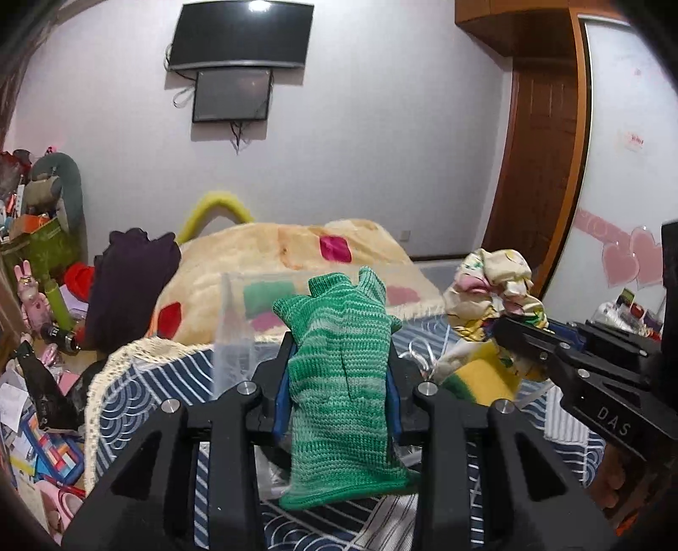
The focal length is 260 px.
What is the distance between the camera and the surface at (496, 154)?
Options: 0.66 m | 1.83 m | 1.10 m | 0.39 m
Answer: 1.83 m
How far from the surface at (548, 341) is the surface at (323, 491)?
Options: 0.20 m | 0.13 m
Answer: 0.13 m
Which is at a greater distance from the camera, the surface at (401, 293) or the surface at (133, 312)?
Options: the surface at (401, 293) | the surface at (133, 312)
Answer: the surface at (133, 312)
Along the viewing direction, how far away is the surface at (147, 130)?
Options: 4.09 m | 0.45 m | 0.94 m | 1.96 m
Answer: 0.94 m
